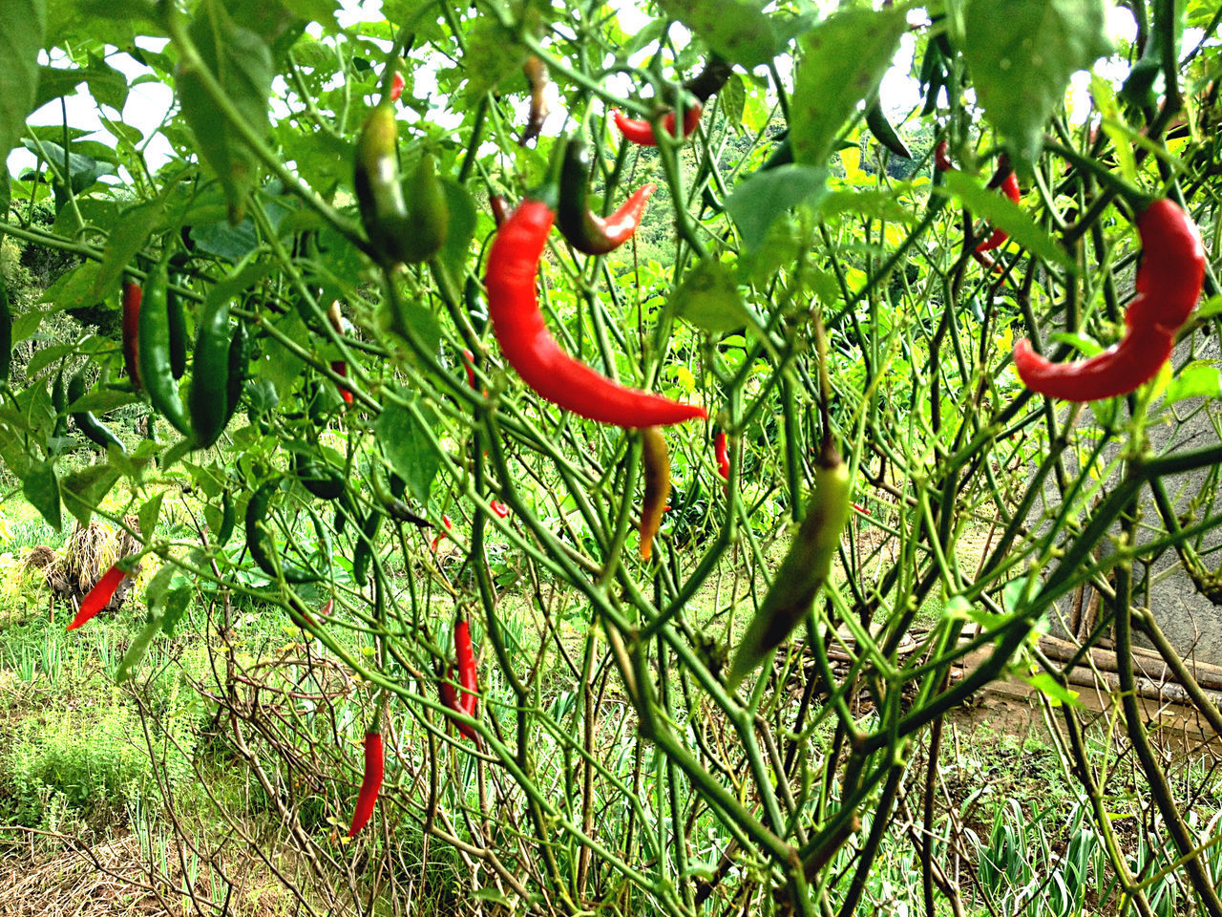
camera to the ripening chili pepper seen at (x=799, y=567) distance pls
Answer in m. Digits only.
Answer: 0.390
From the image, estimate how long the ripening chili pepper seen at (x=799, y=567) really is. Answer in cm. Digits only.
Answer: 7.3
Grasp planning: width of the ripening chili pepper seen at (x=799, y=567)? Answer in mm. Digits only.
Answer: 13
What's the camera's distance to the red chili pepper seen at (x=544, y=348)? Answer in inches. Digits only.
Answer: 15.1
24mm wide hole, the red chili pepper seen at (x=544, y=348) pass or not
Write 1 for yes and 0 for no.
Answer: 1
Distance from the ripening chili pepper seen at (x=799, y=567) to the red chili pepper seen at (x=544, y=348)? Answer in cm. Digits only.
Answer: 9.8
